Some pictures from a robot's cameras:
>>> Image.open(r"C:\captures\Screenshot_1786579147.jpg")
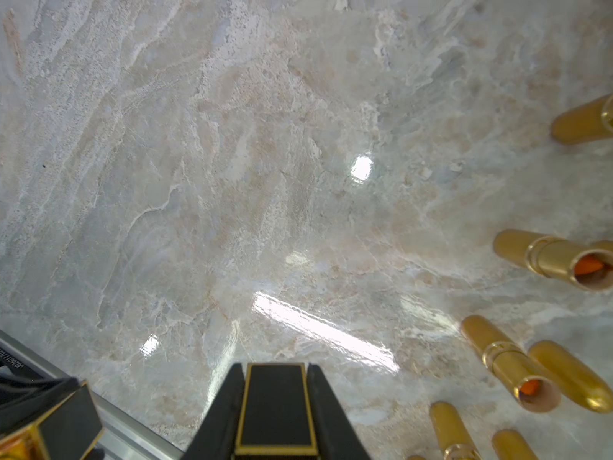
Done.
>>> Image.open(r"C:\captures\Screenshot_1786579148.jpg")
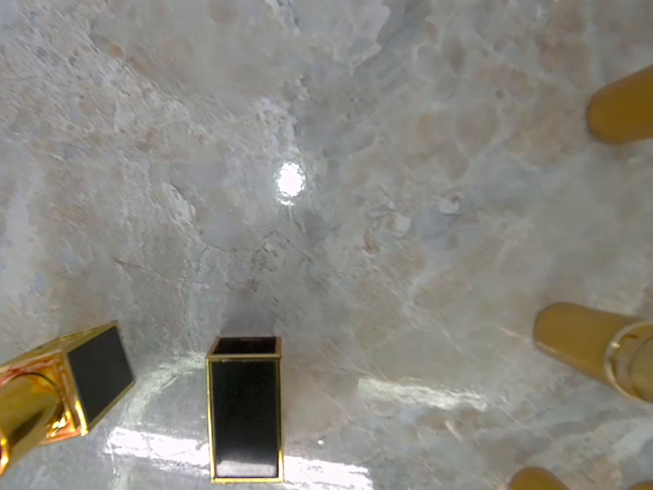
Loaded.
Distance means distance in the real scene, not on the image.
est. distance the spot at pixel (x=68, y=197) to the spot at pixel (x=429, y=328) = 13.1 cm
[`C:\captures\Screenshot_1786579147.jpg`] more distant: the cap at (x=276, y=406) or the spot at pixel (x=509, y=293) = the spot at pixel (x=509, y=293)
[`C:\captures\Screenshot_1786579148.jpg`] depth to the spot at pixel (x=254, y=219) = 14.3 cm
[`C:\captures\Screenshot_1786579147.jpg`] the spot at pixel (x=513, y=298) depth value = 17.6 cm
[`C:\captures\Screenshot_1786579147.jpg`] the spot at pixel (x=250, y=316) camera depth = 21.0 cm
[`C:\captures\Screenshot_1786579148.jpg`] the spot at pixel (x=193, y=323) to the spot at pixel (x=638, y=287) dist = 15.1 cm
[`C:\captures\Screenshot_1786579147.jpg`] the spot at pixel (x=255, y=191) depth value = 19.8 cm
